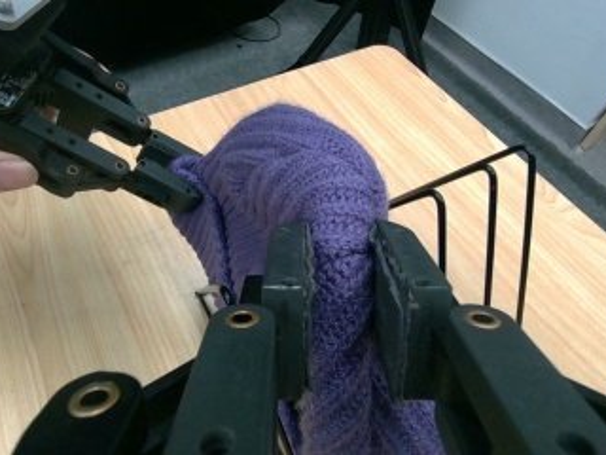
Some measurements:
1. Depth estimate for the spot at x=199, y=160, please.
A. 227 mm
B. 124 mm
A.
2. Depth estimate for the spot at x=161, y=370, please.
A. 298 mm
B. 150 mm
A.
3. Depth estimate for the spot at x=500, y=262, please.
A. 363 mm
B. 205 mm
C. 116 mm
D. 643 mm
A.
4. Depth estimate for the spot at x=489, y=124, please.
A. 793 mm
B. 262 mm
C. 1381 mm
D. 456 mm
C.
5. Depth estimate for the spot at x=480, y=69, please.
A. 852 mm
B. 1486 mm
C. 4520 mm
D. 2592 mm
B.
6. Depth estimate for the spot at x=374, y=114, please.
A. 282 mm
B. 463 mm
B.
